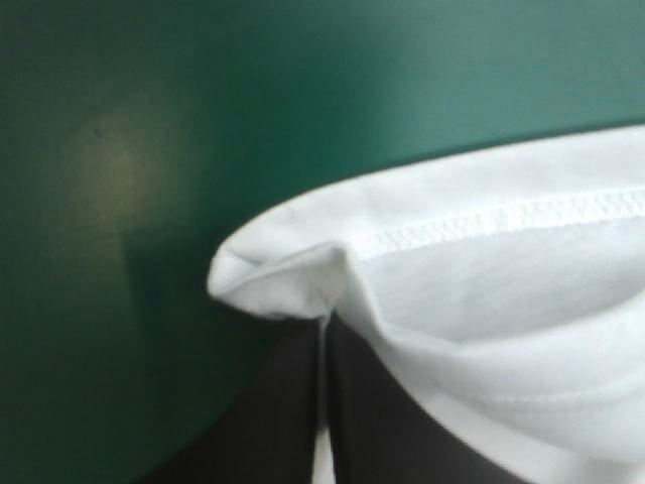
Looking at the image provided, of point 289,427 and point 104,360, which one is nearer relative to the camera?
point 289,427

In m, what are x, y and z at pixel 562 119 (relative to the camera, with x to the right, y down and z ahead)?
(0.051, -0.021, 0.106)

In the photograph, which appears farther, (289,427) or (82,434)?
(82,434)

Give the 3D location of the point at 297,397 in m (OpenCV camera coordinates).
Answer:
(-0.003, 0.029, 0.081)

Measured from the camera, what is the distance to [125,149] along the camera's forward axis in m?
0.11

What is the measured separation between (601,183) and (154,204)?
3.96 inches

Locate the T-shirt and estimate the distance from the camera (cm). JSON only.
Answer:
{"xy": [474, 292], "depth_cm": 12.0}

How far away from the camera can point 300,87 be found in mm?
105

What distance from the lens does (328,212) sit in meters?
0.11

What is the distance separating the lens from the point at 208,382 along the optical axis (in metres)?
0.13

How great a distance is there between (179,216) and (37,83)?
0.04m

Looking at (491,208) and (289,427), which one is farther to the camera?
(491,208)

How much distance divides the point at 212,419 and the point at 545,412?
85 millimetres

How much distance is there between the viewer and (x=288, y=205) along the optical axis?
0.11 m

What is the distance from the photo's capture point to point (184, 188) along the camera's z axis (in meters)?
0.11

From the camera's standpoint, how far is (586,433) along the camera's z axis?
0.13 metres

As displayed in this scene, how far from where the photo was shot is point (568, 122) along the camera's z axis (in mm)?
106
